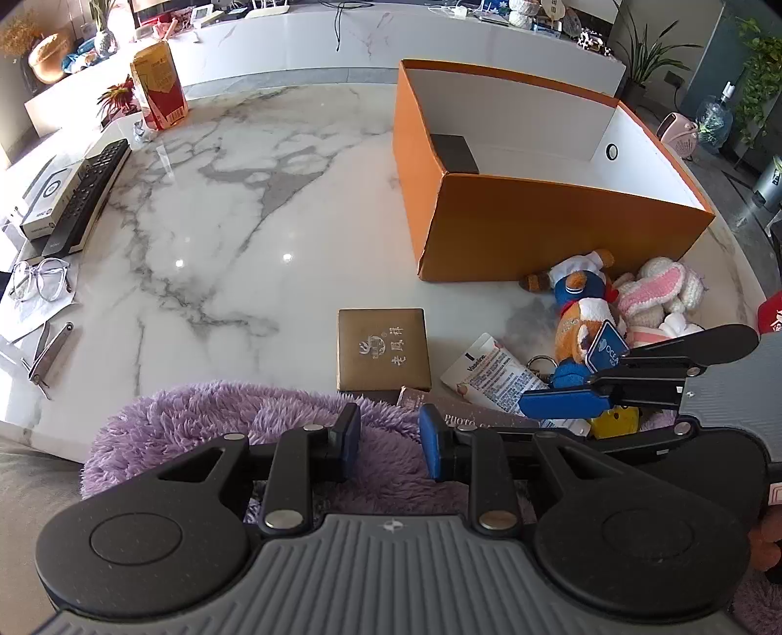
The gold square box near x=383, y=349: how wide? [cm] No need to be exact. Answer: About 6 cm.
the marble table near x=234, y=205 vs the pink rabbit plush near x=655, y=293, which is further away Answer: The marble table.
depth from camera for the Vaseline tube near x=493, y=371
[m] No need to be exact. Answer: About 0.27 m.
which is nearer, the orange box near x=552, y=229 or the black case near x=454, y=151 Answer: The orange box.
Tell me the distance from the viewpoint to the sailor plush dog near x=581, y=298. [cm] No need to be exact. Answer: About 26 cm.
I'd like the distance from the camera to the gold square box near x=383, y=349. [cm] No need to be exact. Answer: About 23 cm.
